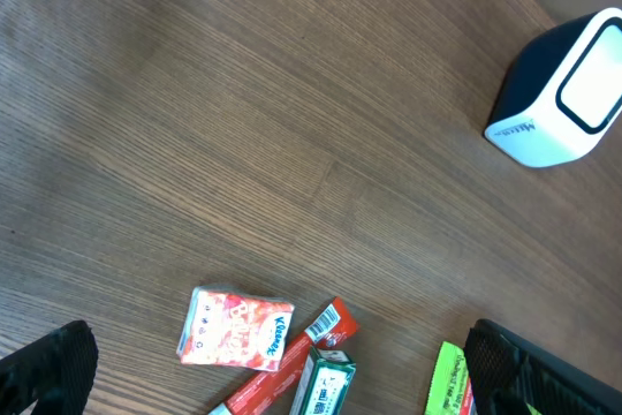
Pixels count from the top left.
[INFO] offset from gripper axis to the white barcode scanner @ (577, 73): Right 25.6 centimeters and up 3.6 centimeters
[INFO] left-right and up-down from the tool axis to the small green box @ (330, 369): Right 3.6 centimeters and down 16.0 centimeters
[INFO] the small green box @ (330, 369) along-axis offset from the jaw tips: 12.8 centimeters
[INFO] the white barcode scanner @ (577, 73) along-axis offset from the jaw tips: 27.1 centimeters
